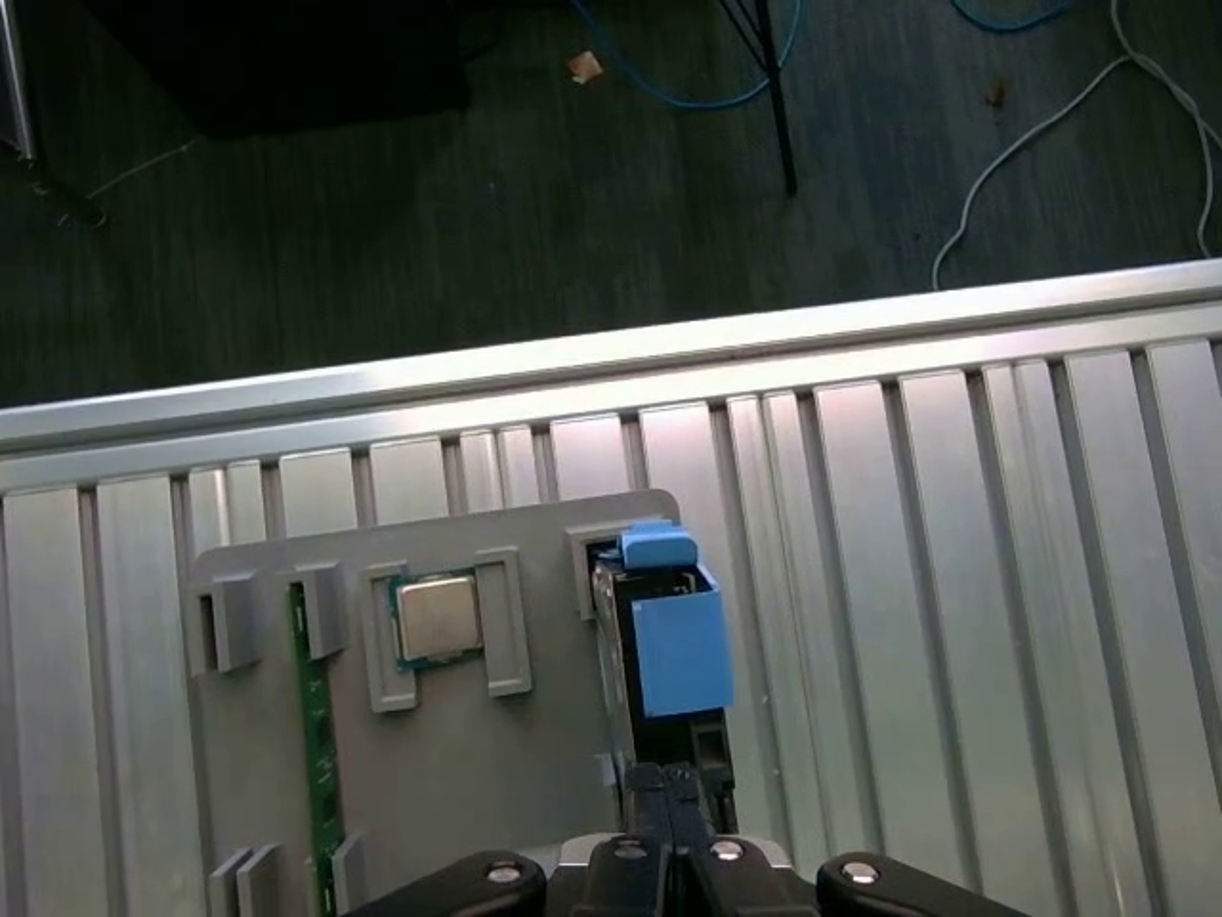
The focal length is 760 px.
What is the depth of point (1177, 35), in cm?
125.6
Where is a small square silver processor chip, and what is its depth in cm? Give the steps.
Location: (440, 619)
Endpoints: (399, 622), (477, 614)
Apparent size = √((477 − 399)² + (622 − 614)²) = 78 px
Real size ≈ 3.1 cm
Distance from the camera = focal length × real size ÷ apparent size = 760 × 3.1 ÷ 78 = 30.2 cm
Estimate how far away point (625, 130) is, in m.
1.188
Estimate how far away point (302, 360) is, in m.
1.119
